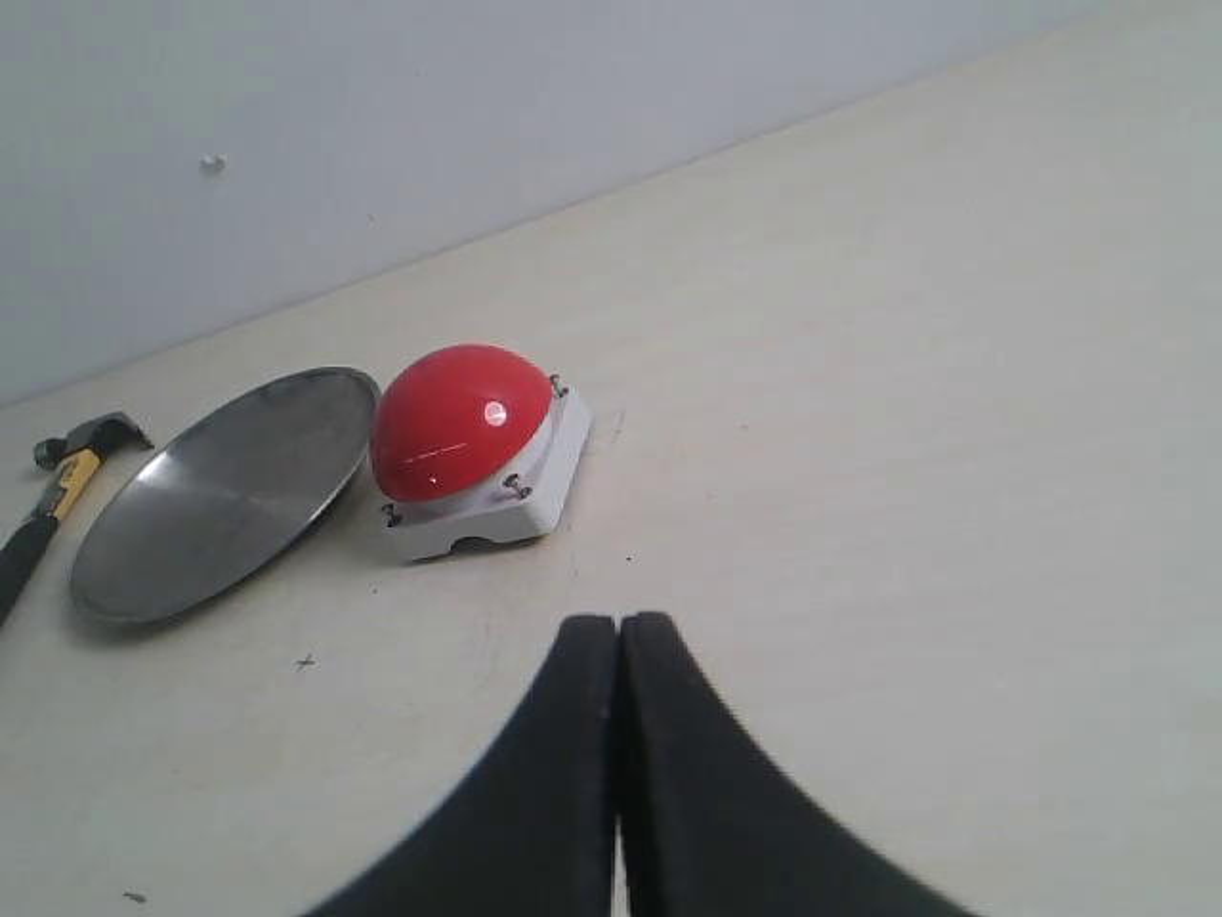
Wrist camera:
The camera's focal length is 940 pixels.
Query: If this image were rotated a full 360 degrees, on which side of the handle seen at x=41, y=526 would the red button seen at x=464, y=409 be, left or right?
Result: Right.
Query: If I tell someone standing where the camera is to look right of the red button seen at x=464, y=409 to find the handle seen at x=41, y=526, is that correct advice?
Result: No.
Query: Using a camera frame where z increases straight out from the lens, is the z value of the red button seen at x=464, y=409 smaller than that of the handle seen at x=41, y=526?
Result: Yes.
